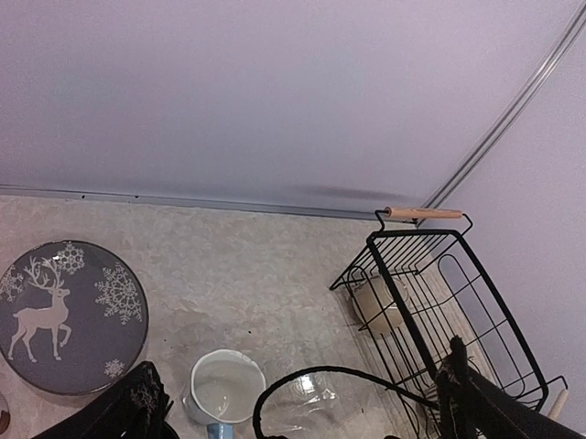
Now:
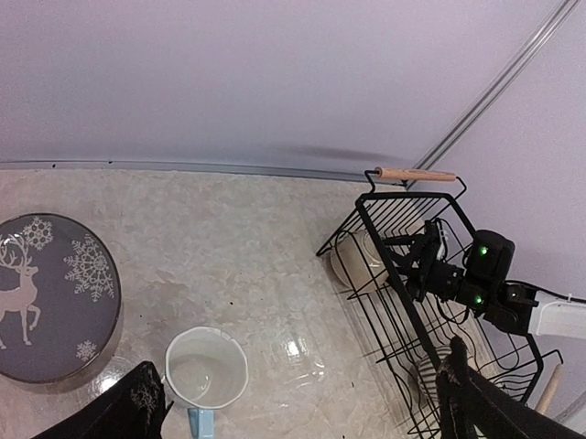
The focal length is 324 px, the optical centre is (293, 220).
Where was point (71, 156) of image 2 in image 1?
[100, 189]
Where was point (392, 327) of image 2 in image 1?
[400, 357]
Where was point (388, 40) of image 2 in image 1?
[397, 86]
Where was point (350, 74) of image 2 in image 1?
[361, 119]
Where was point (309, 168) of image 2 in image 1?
[323, 207]
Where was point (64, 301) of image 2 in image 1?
[94, 322]
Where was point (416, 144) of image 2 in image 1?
[425, 182]
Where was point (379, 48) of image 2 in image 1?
[388, 93]
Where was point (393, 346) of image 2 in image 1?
[401, 374]
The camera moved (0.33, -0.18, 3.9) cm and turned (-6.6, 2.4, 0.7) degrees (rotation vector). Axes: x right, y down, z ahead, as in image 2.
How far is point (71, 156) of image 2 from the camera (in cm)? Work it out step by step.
In image 1: (100, 189)
Lens distortion: too large to triangulate
Estimated depth: about 46.4 cm
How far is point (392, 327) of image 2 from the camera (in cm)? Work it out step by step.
In image 1: (400, 357)
Lens distortion: too large to triangulate
Estimated depth: about 55.6 cm
